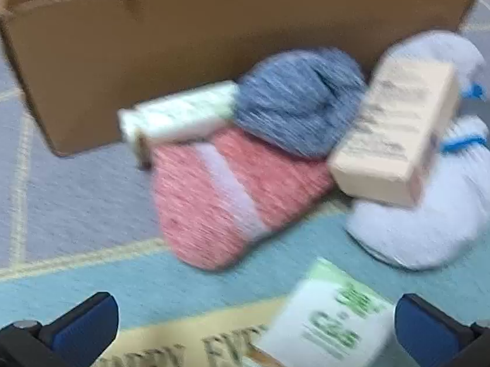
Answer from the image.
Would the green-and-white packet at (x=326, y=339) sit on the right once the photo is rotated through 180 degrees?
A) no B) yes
A
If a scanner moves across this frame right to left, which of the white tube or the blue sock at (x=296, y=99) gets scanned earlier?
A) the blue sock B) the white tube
A
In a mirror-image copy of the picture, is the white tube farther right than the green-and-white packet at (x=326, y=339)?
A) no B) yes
B
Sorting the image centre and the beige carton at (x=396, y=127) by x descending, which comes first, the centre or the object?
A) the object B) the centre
A
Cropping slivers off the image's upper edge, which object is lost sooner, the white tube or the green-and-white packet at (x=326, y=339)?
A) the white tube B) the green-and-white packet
A
